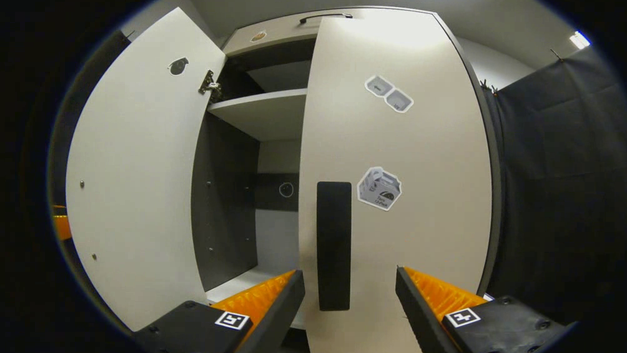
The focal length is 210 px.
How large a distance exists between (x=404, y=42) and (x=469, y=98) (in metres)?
0.145

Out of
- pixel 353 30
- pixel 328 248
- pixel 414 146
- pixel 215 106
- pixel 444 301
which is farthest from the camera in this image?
pixel 215 106

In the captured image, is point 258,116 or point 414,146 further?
point 258,116

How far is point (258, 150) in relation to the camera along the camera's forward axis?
588 millimetres

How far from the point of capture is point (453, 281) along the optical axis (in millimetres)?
163

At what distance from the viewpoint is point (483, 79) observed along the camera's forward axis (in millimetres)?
781

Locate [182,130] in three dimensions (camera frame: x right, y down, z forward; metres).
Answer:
(-0.244, -0.095, 0.299)

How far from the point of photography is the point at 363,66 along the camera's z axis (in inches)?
8.81

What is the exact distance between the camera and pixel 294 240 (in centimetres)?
53.2

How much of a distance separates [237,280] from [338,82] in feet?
1.733

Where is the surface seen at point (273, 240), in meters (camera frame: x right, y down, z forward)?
(-0.121, 0.210, 0.548)

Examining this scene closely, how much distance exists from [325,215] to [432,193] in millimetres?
121

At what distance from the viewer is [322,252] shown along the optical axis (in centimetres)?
16.1

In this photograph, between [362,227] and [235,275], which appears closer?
[362,227]

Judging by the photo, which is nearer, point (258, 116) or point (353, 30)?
point (353, 30)

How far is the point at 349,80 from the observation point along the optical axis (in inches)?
8.76

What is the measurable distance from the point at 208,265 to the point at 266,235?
0.224 m

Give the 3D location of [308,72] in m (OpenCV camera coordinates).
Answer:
(-0.026, -0.316, 0.468)

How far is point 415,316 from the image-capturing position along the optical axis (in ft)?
0.244

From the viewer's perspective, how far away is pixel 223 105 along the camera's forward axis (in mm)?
358

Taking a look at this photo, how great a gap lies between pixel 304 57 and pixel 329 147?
331mm

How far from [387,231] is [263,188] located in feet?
1.458

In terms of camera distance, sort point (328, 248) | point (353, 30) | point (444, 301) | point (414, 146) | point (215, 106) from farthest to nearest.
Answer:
1. point (215, 106)
2. point (353, 30)
3. point (414, 146)
4. point (328, 248)
5. point (444, 301)
